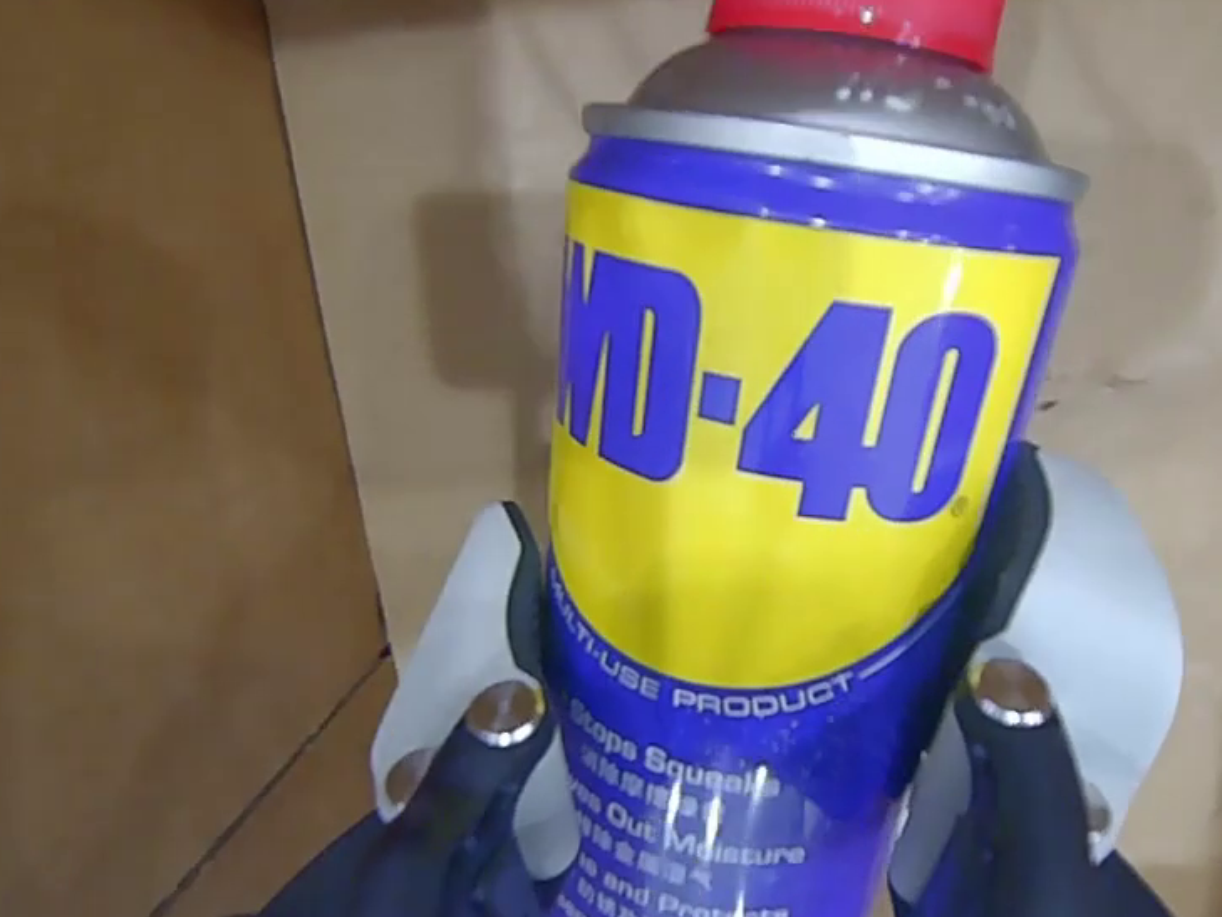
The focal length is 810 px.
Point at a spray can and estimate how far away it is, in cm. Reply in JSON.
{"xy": [815, 230], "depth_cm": 7.2}
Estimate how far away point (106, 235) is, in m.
0.11
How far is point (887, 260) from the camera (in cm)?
7.3
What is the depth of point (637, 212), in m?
0.08
